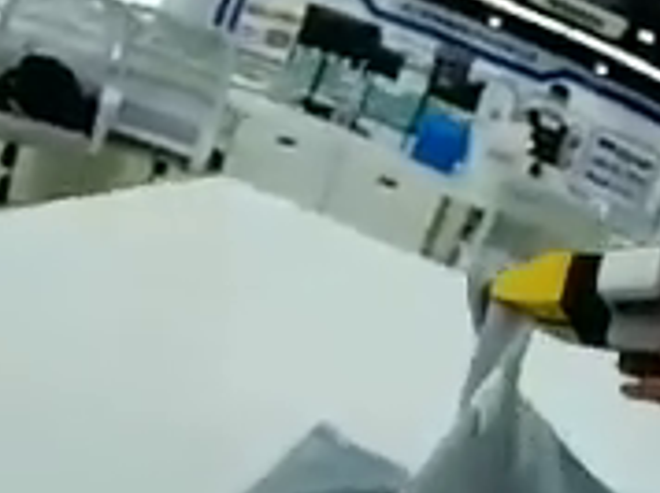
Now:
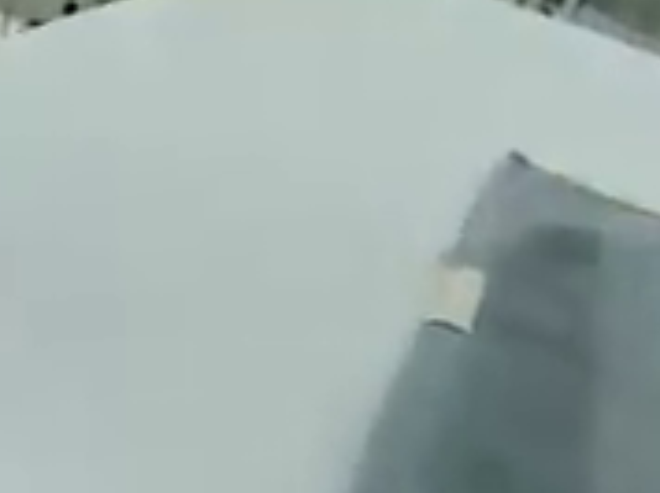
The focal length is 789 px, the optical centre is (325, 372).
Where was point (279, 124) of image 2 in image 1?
[138, 355]
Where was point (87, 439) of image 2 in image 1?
out of view
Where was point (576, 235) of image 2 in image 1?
[375, 481]
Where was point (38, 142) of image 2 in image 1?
out of view
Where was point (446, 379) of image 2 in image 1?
out of view
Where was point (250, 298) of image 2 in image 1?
out of view
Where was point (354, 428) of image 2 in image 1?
out of view
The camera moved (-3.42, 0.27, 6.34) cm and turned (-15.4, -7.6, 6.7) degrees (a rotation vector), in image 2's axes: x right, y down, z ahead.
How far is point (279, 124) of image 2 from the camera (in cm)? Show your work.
In image 1: (138, 355)
Lens distortion: too large to triangulate
Depth: about 39.0 cm
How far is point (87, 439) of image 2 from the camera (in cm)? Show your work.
In image 1: out of view, so can't triangulate
Depth: about 19.2 cm
